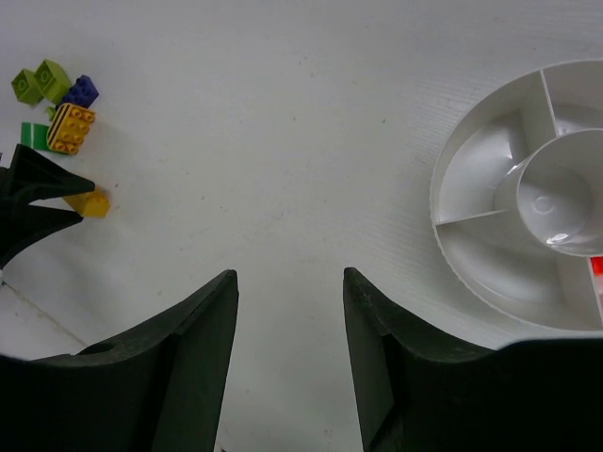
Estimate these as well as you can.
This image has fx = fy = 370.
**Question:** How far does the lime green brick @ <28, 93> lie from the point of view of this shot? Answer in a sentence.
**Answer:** Relative to the camera, the lime green brick @ <28, 93> sits at a depth of 48.5cm.

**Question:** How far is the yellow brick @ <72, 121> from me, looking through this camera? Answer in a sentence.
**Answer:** The yellow brick @ <72, 121> lies at roughly 44.5cm from the camera.

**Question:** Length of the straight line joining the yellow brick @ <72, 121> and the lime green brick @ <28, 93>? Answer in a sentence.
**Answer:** Going straight from the yellow brick @ <72, 121> to the lime green brick @ <28, 93> covers 10.4cm.

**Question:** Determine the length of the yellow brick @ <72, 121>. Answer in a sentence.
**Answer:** The span of the yellow brick @ <72, 121> along its longest direction is 6.4cm.

